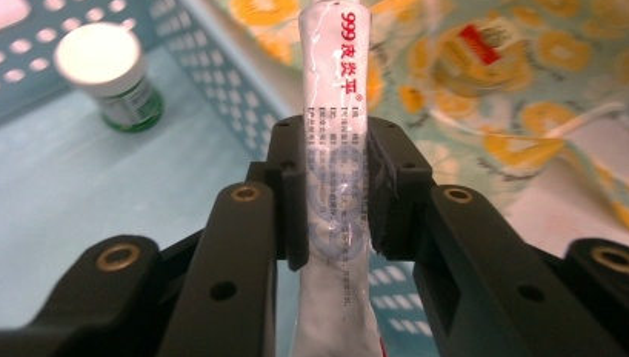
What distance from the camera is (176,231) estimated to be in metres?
0.202

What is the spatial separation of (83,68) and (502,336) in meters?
0.207

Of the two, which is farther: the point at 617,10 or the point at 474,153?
the point at 617,10

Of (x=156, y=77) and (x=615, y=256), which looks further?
(x=156, y=77)

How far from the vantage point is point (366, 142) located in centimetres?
8.9

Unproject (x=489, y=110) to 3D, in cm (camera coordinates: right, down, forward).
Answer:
(13.7, -5.4, 26.2)

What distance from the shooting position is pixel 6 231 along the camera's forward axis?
0.620 feet

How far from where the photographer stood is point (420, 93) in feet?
0.779

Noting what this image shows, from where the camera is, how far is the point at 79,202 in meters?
0.200

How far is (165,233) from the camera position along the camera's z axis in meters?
0.201

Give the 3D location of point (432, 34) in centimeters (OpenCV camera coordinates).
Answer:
(6.8, -8.3, 19.2)

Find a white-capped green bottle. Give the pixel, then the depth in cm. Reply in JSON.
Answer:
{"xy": [106, 74], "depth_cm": 17.1}

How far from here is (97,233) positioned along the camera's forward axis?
0.195 m

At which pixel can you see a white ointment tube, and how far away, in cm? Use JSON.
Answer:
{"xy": [334, 146], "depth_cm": 8.5}

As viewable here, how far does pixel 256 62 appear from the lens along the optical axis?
25.0cm

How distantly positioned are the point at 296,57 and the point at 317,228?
0.494ft

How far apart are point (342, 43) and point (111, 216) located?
0.183 metres

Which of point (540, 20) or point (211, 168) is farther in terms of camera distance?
point (540, 20)

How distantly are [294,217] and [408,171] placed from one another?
0.029 m
